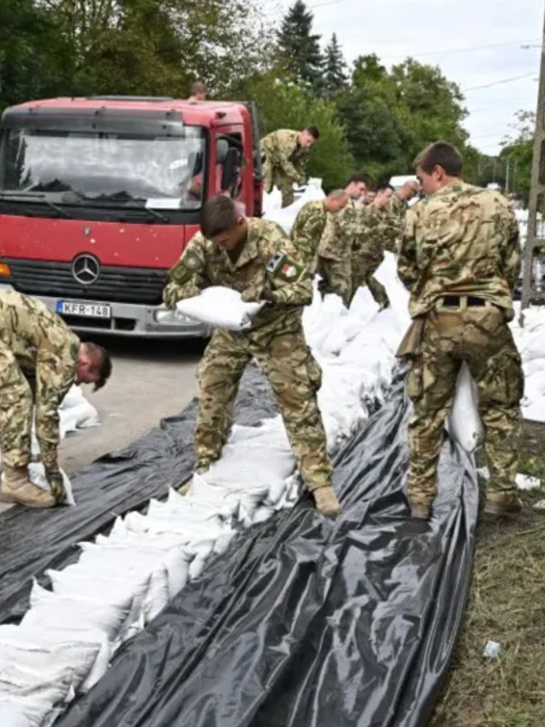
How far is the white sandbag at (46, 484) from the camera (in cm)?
618.8
